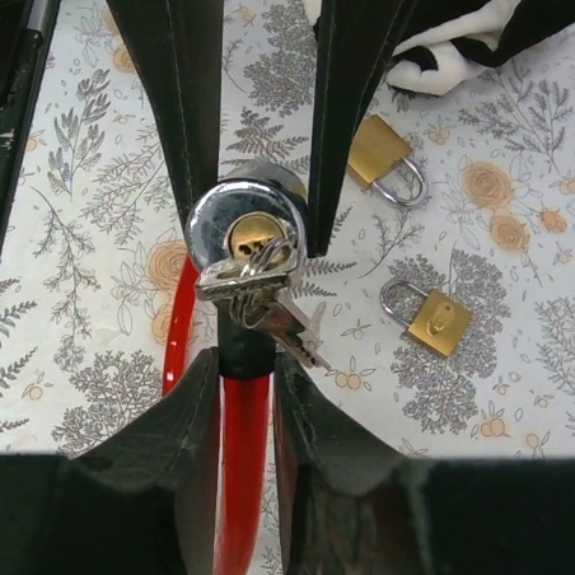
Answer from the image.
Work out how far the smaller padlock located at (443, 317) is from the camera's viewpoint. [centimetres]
It's about 35.6 centimetres away.
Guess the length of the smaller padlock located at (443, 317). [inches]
around 2.3 inches
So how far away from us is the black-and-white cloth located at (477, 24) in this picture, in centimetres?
About 39.0 centimetres.
